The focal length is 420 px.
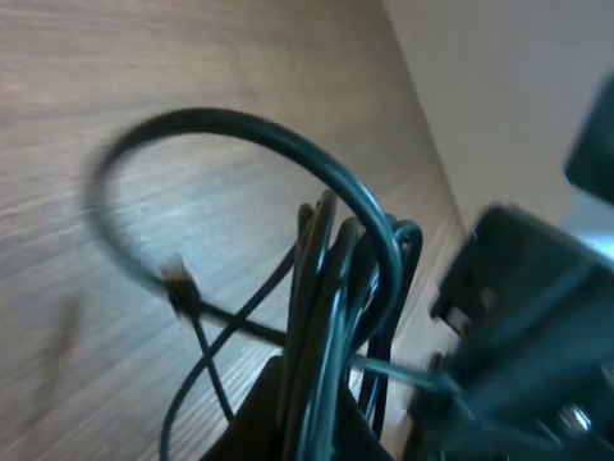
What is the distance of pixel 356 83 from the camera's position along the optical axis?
1.917ft

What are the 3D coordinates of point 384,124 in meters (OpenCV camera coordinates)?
(0.119, -0.162, 0.638)

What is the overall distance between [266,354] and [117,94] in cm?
20.4

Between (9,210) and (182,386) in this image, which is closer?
(9,210)

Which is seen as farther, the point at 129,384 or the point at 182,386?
the point at 182,386

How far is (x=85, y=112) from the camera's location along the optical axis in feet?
0.78

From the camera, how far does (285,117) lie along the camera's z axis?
0.41 metres

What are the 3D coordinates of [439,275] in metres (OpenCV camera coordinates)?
(0.216, 0.074, 0.676)

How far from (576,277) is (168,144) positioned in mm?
246

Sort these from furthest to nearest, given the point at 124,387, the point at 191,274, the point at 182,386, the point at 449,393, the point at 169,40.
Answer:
the point at 169,40
the point at 191,274
the point at 182,386
the point at 124,387
the point at 449,393

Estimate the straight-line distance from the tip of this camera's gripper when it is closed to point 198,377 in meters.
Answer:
0.18

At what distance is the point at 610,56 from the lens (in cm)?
68.0

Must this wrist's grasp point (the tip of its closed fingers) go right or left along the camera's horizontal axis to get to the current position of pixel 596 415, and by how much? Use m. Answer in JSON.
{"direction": "right", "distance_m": 0.093}

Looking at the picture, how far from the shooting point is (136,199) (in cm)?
25.0

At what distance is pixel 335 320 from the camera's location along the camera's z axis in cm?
7.9

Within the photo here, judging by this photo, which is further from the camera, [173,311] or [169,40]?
[169,40]

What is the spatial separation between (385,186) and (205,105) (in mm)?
324

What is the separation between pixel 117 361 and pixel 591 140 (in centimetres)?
23.2

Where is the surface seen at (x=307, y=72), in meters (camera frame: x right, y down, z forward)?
(0.001, -0.180, 0.472)

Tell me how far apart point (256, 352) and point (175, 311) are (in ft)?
0.24

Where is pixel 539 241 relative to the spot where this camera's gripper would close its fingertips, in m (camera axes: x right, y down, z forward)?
(0.080, -0.030, 0.045)

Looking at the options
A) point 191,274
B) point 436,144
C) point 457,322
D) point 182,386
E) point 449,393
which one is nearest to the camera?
point 449,393

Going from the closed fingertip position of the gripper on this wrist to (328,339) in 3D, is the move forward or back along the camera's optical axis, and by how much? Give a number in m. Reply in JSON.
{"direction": "back", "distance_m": 0.019}

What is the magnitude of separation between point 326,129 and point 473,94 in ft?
1.50

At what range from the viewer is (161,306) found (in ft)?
0.81

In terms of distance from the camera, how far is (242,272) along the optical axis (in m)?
0.31

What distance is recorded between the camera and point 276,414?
6.6 centimetres
